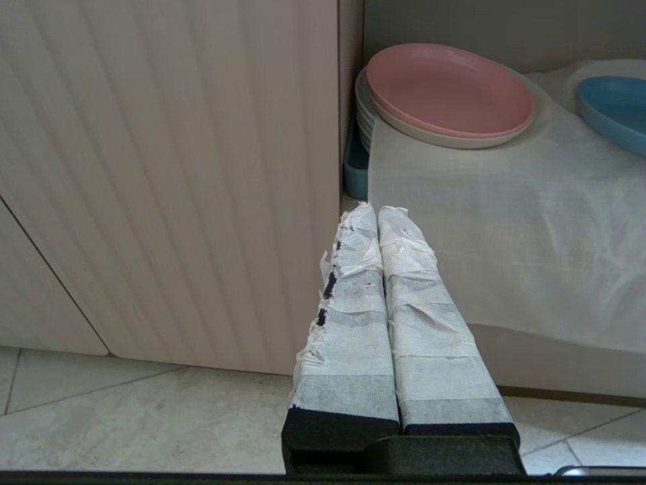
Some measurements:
(1) Which object, the spot at pixel 609,251 or the spot at pixel 81,20, has more distance to the camera? Format: JSON
Solution: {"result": "spot at pixel 609,251"}
(2) Depth to the spot at pixel 125,311, please. [m] Format: JSON
Solution: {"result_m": 0.671}
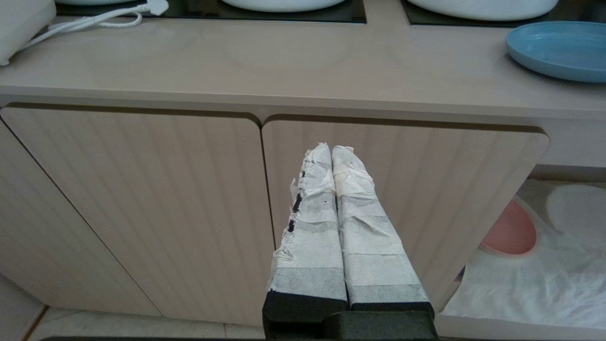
(3) Which object, the spot at pixel 258,266 or the spot at pixel 194,120, has more distance to the camera? Format: JSON
Solution: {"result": "spot at pixel 258,266"}
(4) Depth to the spot at pixel 126,235, please. [m] Format: JSON
Solution: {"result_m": 0.704}
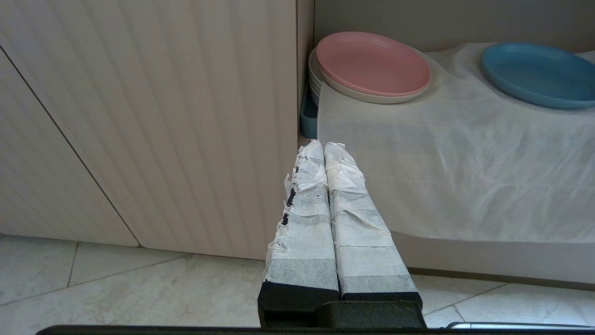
(5) Which object, the spot at pixel 340,37 or the spot at pixel 150,33, has more distance to the camera? Format: JSON
Solution: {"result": "spot at pixel 340,37"}
(6) Depth to the spot at pixel 201,158, please. [m] Format: JSON
Solution: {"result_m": 0.515}
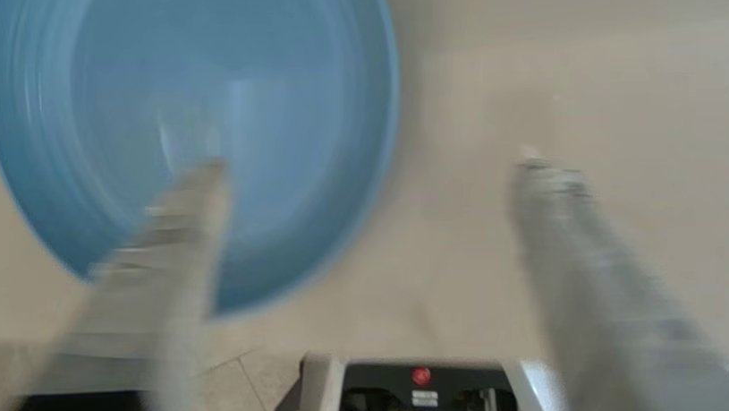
(7) Which object, the spot at pixel 42,98 or the spot at pixel 580,78, has more distance to the camera? Format: JSON
Solution: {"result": "spot at pixel 42,98"}
(8) Depth to the spot at pixel 126,4, please. [m] Format: JSON
Solution: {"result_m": 0.258}
